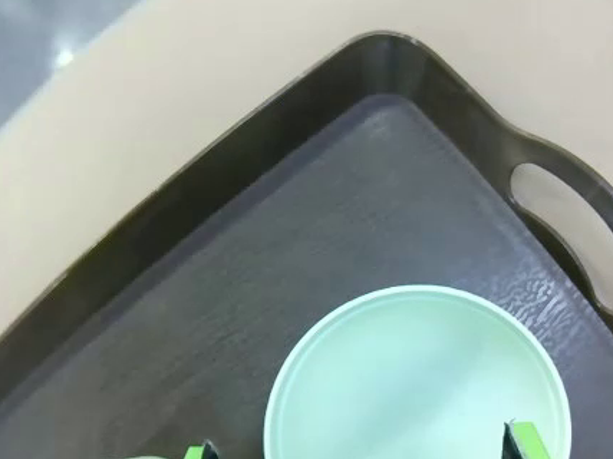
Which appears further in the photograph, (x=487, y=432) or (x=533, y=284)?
(x=533, y=284)

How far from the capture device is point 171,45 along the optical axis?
0.316 metres

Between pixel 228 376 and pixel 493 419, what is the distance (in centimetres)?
12.7

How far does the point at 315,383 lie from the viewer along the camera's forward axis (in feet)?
0.655

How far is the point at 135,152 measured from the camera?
0.984 ft

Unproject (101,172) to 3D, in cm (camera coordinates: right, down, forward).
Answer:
(-12.5, -3.6, 30.2)

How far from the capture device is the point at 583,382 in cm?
21.0

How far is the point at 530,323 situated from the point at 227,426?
0.504 ft

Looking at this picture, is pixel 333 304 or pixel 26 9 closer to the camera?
pixel 333 304

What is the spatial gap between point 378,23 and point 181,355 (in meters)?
0.213

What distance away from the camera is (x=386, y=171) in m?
0.257

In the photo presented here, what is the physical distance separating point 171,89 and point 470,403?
24.2 cm

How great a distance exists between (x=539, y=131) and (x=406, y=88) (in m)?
0.072

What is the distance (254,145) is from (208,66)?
79 mm

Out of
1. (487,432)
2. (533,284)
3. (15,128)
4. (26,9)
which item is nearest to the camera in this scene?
(487,432)

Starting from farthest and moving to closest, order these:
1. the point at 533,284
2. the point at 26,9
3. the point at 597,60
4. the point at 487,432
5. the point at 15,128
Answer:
the point at 26,9 > the point at 15,128 > the point at 597,60 > the point at 533,284 > the point at 487,432

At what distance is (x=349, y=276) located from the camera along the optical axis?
248mm

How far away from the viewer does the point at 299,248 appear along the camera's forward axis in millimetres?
257

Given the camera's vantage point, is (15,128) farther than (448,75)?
Yes

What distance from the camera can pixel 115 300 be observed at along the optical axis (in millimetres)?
273

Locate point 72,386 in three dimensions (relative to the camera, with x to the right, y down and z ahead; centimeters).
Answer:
(-13.4, 8.7, 26.7)

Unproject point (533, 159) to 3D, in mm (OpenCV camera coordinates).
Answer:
(102, -33, 220)

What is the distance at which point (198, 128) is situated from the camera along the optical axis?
29.4 cm
